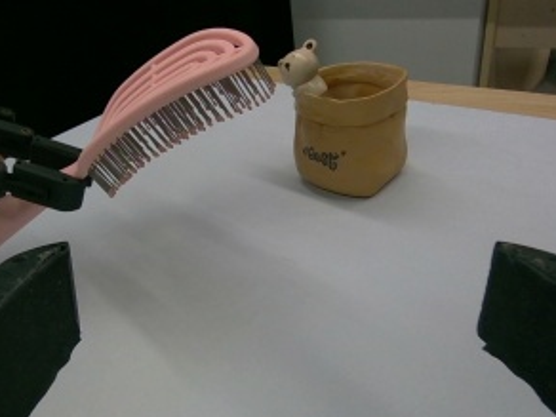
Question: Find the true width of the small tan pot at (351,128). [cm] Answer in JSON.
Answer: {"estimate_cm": 7.5}

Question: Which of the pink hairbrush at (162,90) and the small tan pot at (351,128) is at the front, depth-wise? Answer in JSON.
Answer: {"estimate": "pink hairbrush"}

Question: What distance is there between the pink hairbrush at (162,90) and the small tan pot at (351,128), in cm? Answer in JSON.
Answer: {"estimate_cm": 13.2}

